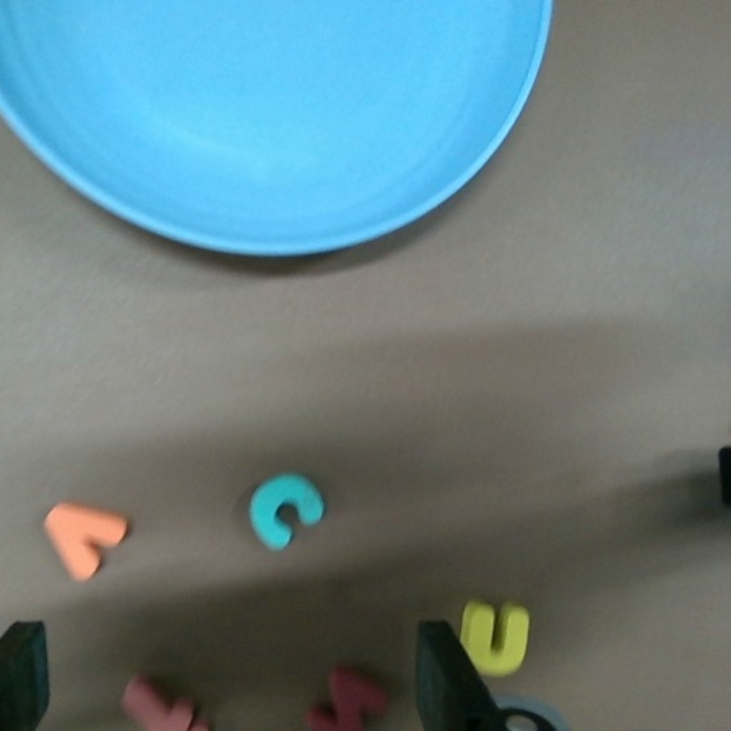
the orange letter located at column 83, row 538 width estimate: 2 centimetres
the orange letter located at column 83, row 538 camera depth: 21 centimetres
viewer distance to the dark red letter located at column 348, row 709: 22 centimetres
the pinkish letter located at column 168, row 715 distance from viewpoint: 22 centimetres
